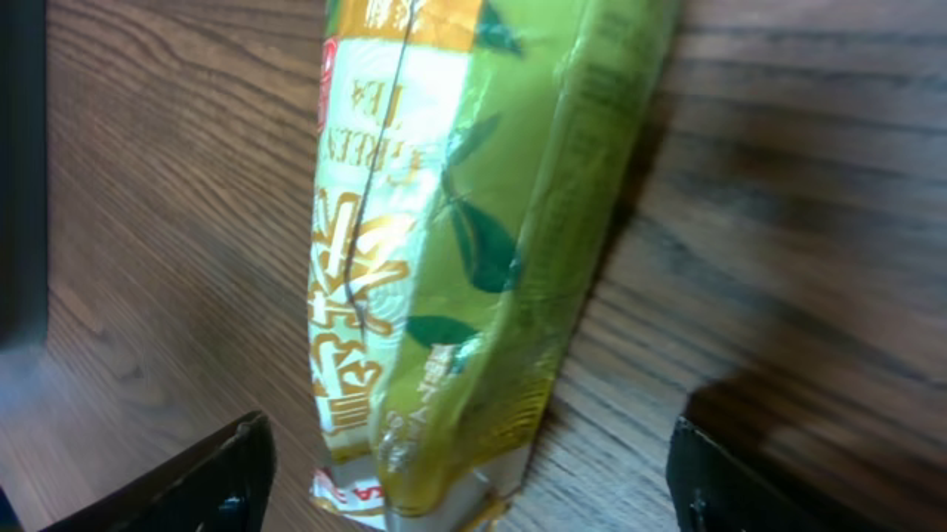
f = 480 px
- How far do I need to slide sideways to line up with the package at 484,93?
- 0.1 inches to the right
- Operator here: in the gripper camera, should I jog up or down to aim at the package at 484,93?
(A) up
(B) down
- (A) up
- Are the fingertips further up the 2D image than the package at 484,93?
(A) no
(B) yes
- (A) no
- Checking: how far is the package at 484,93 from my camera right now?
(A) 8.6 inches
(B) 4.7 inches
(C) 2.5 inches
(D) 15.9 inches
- (C) 2.5 inches
